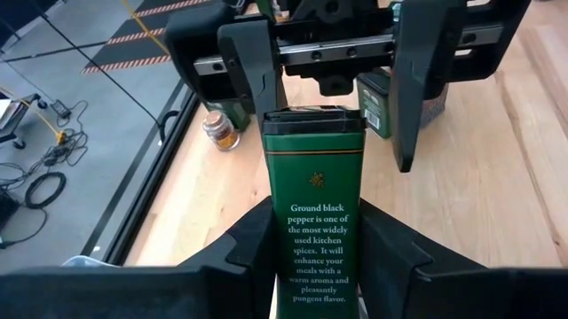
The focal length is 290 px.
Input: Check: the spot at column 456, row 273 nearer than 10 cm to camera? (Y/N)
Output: Y
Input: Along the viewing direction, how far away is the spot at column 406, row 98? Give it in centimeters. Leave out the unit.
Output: 12.0
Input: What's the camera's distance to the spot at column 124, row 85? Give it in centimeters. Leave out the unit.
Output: 251.5
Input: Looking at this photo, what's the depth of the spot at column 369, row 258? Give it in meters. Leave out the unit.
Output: 0.084
